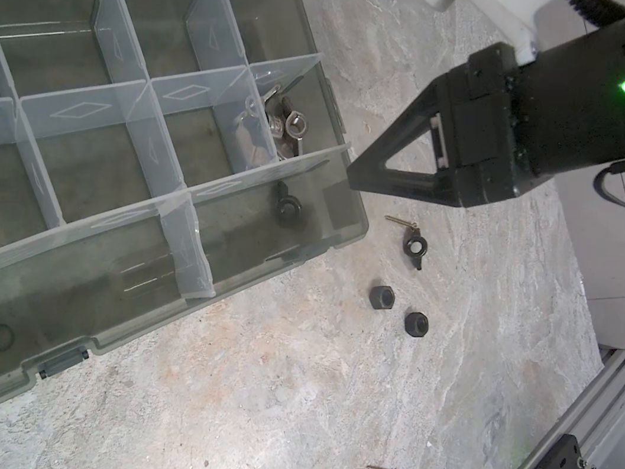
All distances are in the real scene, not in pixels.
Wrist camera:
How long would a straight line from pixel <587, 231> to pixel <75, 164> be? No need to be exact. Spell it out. Seventy-three centimetres
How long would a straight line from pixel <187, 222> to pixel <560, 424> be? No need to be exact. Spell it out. Fifty-seven centimetres
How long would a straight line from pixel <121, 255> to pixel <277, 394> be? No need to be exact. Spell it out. Sixteen centimetres
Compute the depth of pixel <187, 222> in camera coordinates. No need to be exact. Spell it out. Twenty-four centimetres
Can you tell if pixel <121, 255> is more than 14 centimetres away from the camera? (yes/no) Yes
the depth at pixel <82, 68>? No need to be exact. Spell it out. Twenty-six centimetres
